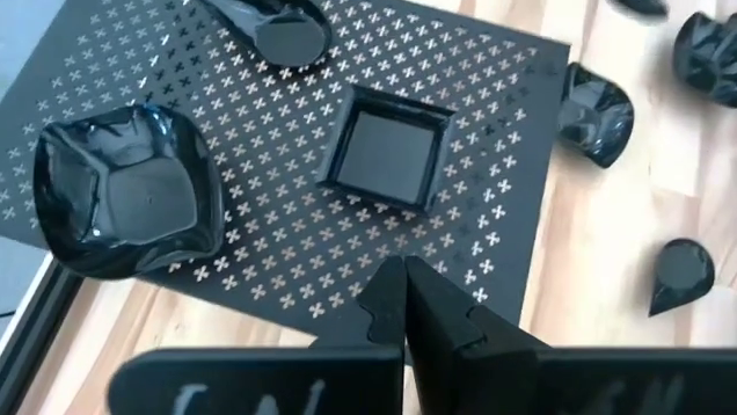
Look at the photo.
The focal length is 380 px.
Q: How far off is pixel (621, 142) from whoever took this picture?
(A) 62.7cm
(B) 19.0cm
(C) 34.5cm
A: (C) 34.5cm
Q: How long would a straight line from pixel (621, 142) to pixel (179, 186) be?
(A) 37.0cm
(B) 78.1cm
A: (A) 37.0cm
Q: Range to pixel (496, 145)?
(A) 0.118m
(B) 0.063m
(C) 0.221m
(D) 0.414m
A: (C) 0.221m
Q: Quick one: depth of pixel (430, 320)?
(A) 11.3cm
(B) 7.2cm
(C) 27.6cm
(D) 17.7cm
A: (B) 7.2cm
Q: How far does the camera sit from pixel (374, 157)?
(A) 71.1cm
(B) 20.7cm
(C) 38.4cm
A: (B) 20.7cm
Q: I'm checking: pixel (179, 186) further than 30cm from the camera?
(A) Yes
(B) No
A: (B) No
